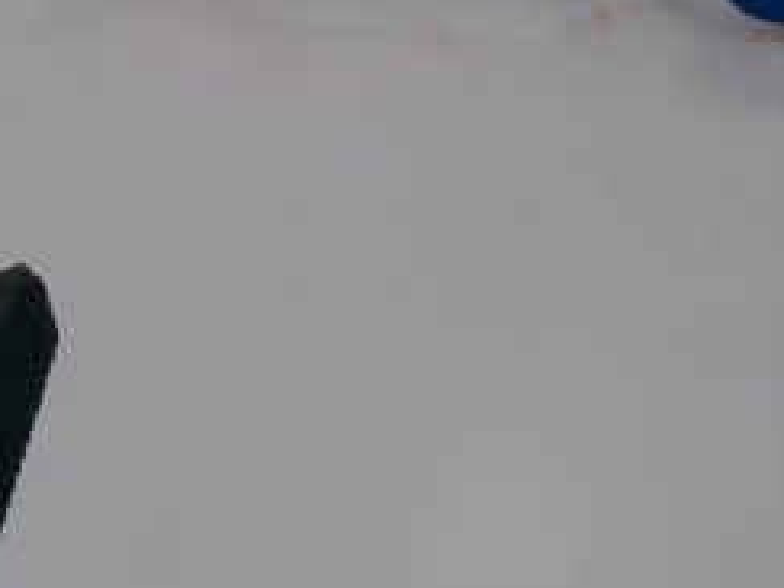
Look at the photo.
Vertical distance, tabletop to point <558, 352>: 0.0 cm
